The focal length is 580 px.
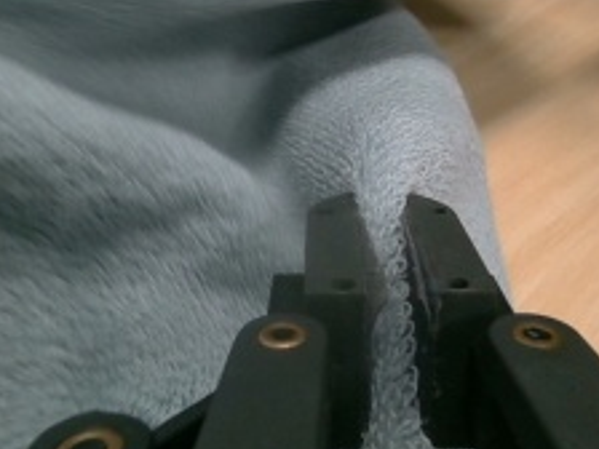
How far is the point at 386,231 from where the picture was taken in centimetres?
10.8

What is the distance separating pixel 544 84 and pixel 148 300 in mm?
192

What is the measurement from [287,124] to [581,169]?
116mm

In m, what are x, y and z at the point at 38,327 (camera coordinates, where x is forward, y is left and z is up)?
(0.127, 0.056, -0.022)

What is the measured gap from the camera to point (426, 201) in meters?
0.112

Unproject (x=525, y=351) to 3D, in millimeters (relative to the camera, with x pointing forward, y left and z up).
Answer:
(67, -26, -15)

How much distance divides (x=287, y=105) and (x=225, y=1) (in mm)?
40

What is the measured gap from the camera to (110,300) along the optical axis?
5.34 inches

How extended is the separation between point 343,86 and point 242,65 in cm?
3.7

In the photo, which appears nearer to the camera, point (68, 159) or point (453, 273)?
point (453, 273)

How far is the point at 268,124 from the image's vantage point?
0.183 meters

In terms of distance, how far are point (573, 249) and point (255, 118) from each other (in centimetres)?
11.2

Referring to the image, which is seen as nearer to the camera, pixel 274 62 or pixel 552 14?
pixel 274 62

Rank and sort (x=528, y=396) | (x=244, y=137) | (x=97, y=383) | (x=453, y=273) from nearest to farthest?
(x=528, y=396) → (x=453, y=273) → (x=97, y=383) → (x=244, y=137)

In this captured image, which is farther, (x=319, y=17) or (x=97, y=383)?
(x=319, y=17)

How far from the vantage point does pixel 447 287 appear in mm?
79

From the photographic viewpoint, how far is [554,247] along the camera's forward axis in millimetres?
186

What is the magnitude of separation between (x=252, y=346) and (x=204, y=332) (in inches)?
2.61

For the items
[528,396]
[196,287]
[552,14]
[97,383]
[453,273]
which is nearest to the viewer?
[528,396]

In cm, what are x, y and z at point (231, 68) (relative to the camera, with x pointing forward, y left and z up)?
(18.5, 2.2, 5.0)

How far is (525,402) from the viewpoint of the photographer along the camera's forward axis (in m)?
0.060

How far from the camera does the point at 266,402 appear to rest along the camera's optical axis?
2.39 inches

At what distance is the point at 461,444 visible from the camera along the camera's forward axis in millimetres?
81
